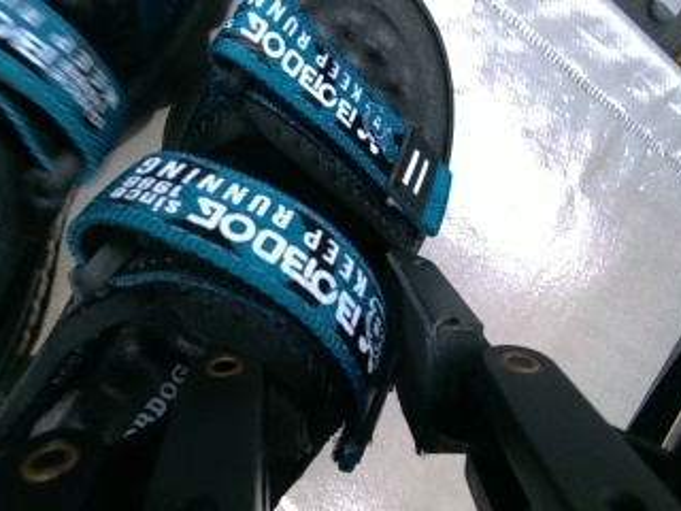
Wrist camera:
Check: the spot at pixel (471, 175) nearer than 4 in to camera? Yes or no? no
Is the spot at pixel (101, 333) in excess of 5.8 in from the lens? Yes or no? no
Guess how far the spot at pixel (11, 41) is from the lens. around 3.3 in
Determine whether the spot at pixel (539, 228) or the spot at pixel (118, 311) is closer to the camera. the spot at pixel (118, 311)
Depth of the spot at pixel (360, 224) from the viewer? around 3.7 in
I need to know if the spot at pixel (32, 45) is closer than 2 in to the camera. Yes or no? no
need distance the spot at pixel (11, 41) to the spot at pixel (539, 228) around 6.9 in
